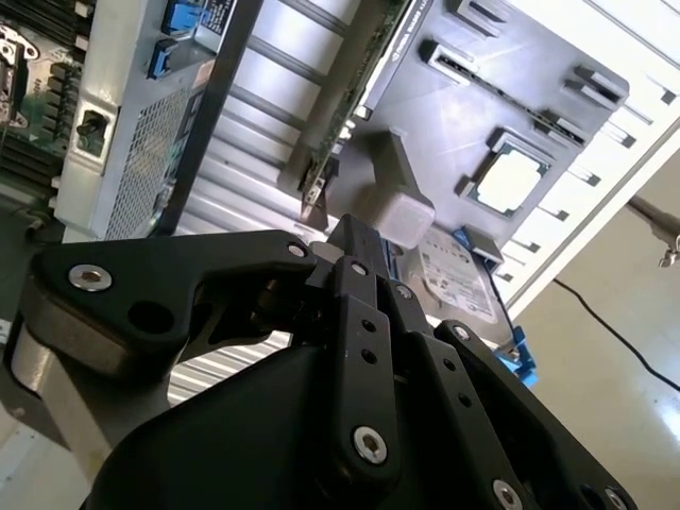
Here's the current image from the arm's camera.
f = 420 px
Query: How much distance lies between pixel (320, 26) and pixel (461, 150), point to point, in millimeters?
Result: 148 millimeters.
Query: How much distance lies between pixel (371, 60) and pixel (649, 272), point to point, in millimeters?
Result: 1647 millimeters.
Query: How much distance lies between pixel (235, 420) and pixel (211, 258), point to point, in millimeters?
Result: 38 millimeters.
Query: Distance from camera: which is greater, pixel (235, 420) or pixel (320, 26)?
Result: Pixel (320, 26).
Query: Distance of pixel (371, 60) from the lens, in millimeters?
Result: 262 millimeters.
